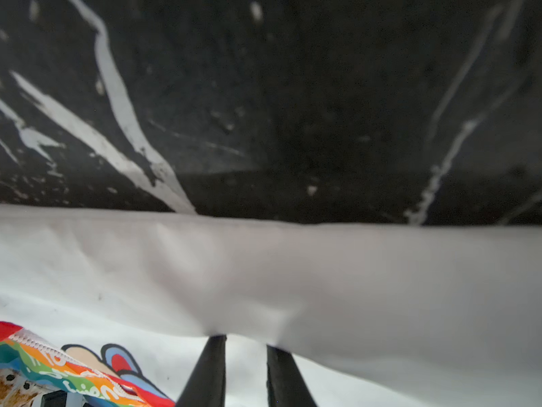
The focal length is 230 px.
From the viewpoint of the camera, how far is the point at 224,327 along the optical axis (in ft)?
0.25

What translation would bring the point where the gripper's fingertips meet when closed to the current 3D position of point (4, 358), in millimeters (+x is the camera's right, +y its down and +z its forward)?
(-274, 102, 115)

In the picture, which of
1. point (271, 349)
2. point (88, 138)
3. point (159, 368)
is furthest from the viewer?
point (159, 368)

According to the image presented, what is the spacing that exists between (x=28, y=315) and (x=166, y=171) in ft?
0.46

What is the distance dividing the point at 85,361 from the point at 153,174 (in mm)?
173

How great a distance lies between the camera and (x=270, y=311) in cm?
6.8

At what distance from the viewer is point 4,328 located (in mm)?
155

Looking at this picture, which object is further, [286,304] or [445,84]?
[286,304]

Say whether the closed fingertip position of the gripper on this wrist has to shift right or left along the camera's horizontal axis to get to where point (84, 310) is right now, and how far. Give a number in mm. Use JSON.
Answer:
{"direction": "left", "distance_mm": 71}

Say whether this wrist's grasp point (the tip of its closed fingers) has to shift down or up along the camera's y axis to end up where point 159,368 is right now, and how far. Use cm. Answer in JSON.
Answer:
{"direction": "down", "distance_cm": 4.0}

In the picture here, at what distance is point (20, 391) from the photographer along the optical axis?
51.8 centimetres

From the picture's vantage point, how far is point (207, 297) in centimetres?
7.1

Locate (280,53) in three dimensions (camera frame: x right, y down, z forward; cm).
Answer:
(0.1, -2.4, 4.0)

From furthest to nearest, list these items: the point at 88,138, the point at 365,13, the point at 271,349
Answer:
the point at 271,349
the point at 88,138
the point at 365,13

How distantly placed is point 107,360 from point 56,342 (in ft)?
0.12

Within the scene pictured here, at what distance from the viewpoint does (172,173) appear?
0.190ft

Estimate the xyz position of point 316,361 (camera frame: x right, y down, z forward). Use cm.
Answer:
(1.4, 4.6, 7.3)

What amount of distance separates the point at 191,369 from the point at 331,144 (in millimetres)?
135

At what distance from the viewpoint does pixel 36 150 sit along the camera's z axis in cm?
6.1

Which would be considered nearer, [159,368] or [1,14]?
[1,14]

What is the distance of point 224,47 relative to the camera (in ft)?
0.13

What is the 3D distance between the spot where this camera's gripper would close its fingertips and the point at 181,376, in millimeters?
70

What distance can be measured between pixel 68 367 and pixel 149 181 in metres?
0.26

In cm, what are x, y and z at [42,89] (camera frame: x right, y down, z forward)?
(-5.6, -2.6, 5.0)

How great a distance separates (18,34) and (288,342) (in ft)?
0.33

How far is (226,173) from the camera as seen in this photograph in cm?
5.5
